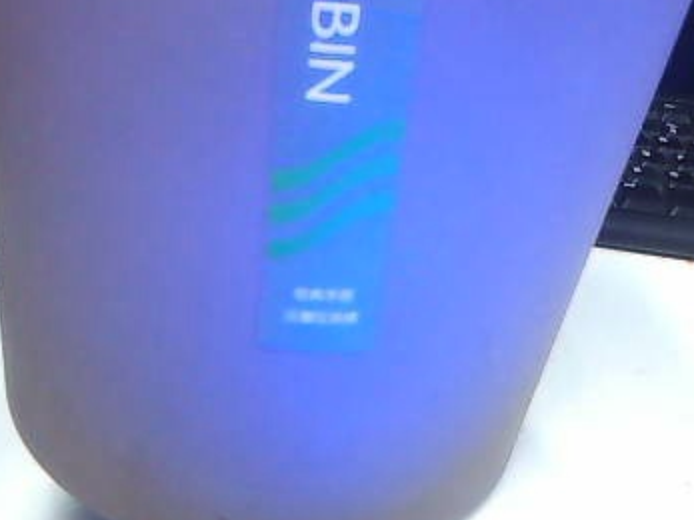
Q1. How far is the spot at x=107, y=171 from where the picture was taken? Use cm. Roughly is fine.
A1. 18 centimeters

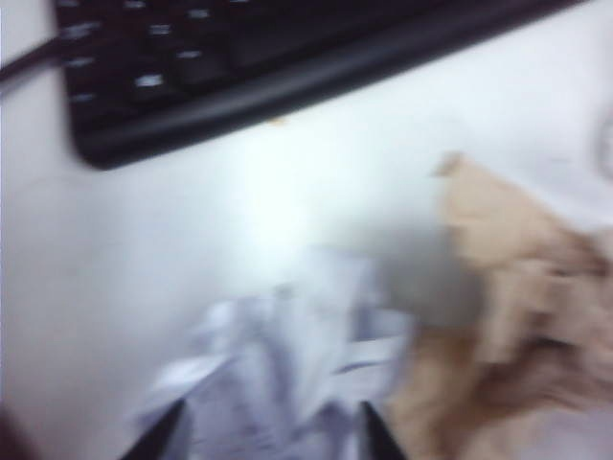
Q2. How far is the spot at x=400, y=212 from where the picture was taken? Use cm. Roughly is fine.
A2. 17 centimeters

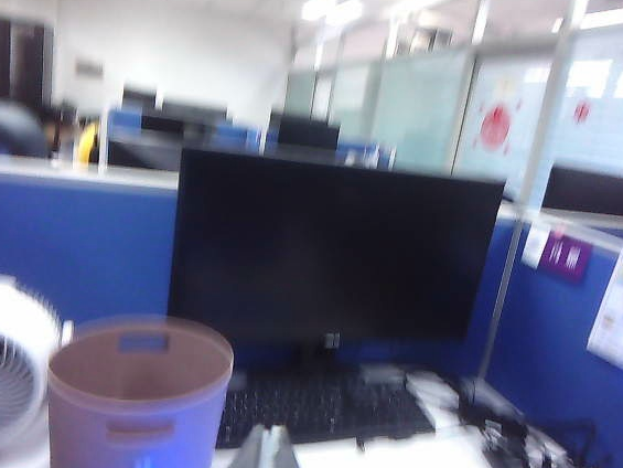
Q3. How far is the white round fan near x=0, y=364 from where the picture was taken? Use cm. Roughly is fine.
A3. 66 centimeters

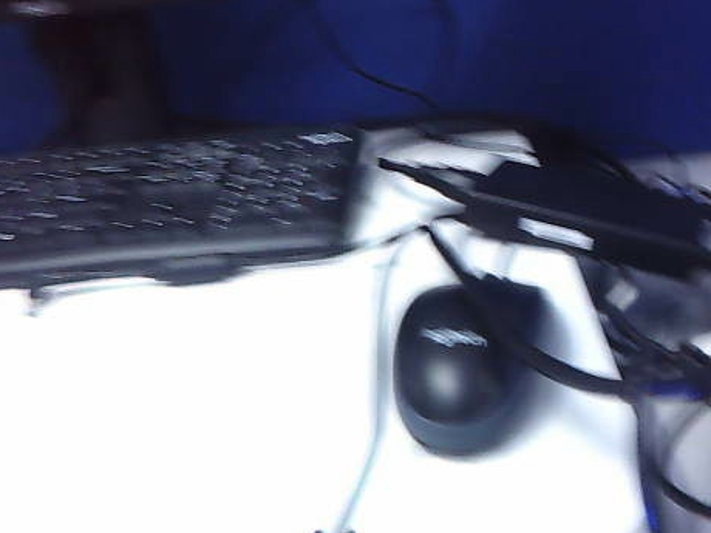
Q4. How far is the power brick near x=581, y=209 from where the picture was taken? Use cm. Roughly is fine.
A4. 38 centimeters

